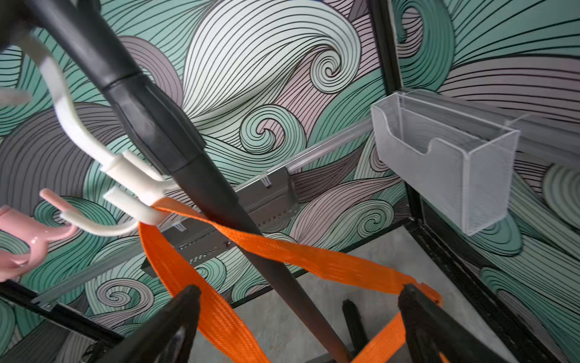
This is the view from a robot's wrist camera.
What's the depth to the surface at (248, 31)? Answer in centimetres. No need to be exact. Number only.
44
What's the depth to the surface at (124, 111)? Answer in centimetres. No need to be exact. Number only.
11
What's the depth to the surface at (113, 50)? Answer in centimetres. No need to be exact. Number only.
11
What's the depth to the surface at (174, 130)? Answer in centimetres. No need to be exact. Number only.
12
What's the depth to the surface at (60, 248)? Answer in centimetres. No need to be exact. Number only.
61
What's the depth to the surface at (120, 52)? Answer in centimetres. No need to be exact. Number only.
11
